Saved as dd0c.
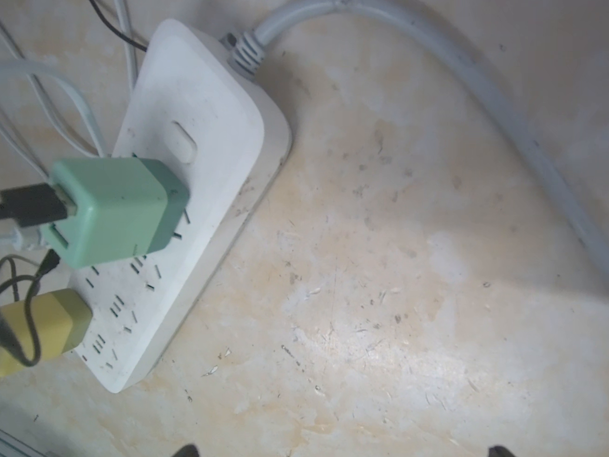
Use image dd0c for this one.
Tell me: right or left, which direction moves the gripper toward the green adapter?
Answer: Left
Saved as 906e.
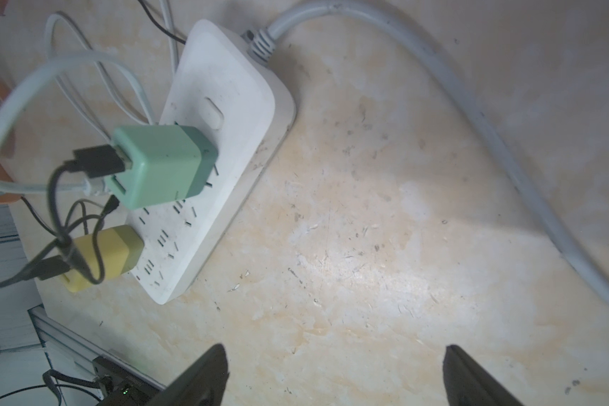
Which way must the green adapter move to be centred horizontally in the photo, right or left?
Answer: Right
